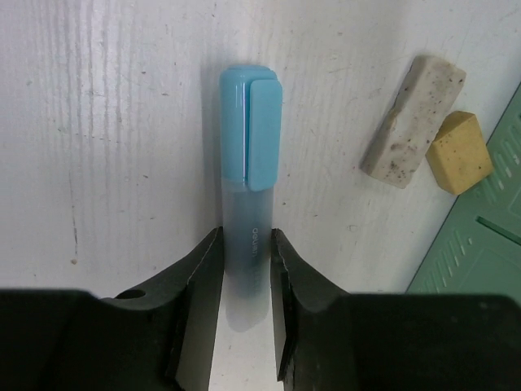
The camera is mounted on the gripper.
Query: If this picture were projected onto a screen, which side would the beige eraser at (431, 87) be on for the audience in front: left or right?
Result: right
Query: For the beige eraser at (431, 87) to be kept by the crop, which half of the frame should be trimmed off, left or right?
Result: left
